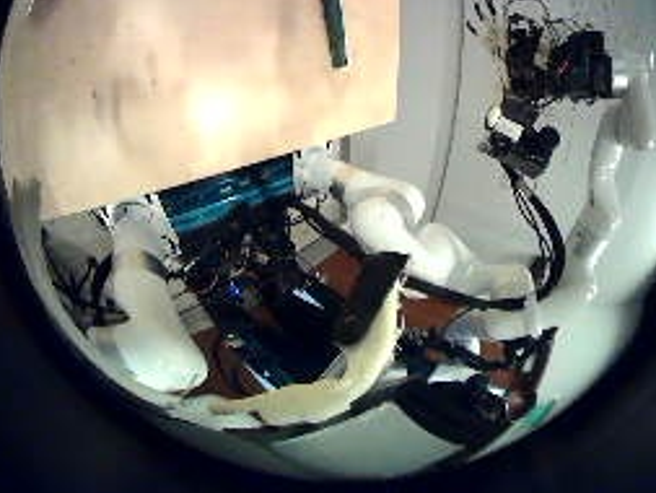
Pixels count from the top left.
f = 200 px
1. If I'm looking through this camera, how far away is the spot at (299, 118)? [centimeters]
About 36.2 cm.
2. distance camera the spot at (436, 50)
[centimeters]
Around 56.7 cm.
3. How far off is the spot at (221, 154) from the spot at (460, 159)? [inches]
Roughly 45.2 in in a straight line.
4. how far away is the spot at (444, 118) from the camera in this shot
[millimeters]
811 mm.
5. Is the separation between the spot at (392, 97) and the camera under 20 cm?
no
